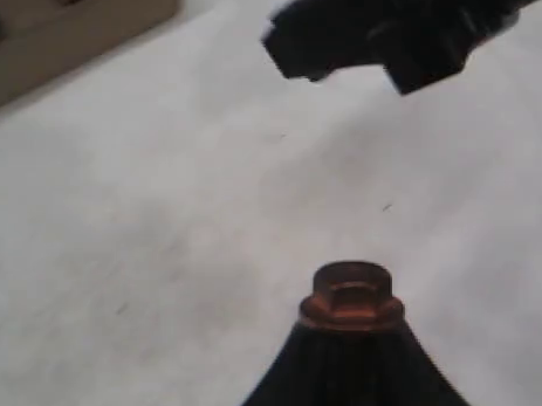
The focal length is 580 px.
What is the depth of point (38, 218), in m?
0.319
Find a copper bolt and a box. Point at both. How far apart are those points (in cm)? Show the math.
Copper bolt: at (351, 298), depth ≈ 10.6 cm
Box: at (53, 39), depth ≈ 33.6 cm
Difference in the image plane ≈ 20.2 cm
Depth difference = 33.6 - 10.6 = 23.0 cm
Distance = √(difference in the image plane² + depth difference²) = √(20.2² + 23.0²) = 30.6 cm
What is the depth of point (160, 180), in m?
0.359
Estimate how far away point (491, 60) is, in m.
0.546
